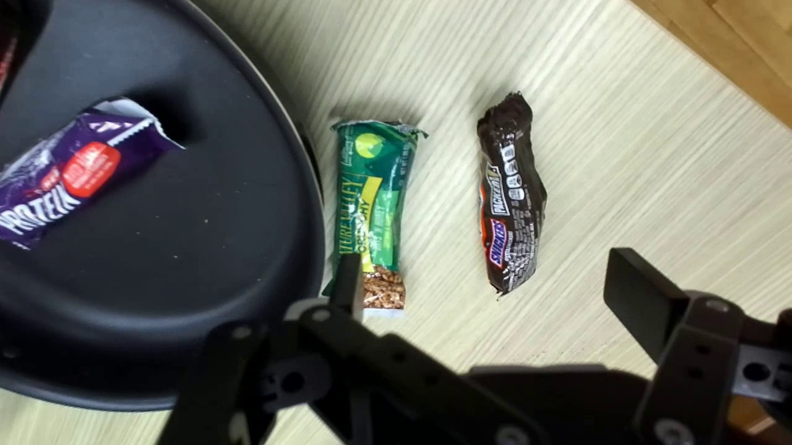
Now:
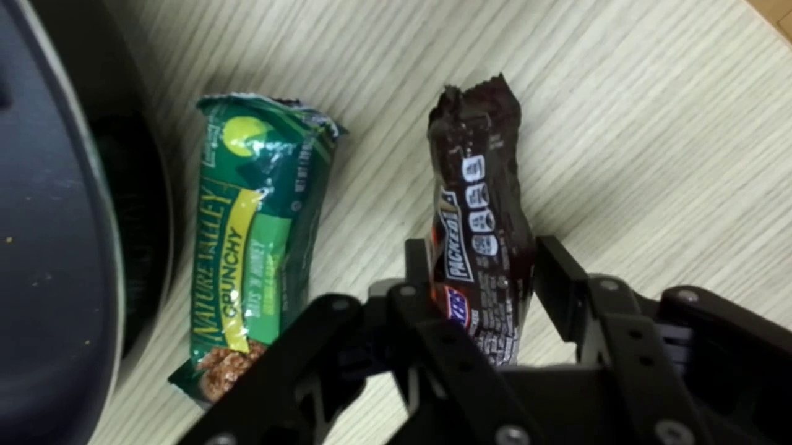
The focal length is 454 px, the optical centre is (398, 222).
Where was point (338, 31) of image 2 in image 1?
[413, 71]
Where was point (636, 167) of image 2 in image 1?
[604, 133]
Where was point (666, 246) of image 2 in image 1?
[625, 178]
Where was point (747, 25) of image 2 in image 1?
[666, 42]
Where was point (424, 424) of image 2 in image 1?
on the gripper
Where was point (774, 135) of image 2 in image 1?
[687, 105]
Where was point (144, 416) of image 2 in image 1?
hidden
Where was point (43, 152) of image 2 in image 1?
[232, 164]
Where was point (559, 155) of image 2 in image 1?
[556, 131]
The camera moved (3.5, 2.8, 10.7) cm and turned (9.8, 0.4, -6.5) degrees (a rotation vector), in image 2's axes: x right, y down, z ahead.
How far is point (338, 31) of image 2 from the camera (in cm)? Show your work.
In image 1: (413, 71)
Lens distortion: small
With the camera's turn undone = (413, 71) rotated by (-9.8, -0.4, 6.5) degrees = (421, 156)
Shift in y = 156 − 31 = 125 px
Pixels from centre = 156 − 222 = -66 px
Depth = (focal length × move down − pixels from centre × move ahead) / shift = (454 × 2.8 − (-66) × 10.7) / 125 = (1271.2 − (-706.2)) / 125 = 1977.4 / 125 = 15.8 cm
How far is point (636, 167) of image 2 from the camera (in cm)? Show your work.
In image 1: (604, 133)
Lens distortion: small
With the camera's turn undone = (604, 133) rotated by (-9.8, -0.4, 6.5) degrees = (602, 235)
Shift in y = 235 − 167 = 68 px
Pixels from centre = 235 − 222 = 13 px
Depth = (focal length × move down − pixels from centre × move ahead) / shift = (454 × 2.8 − 13 × 10.7) / 68 = (1271.2 − 139.1) / 68 = 1132.1 / 68 = 16.6 cm
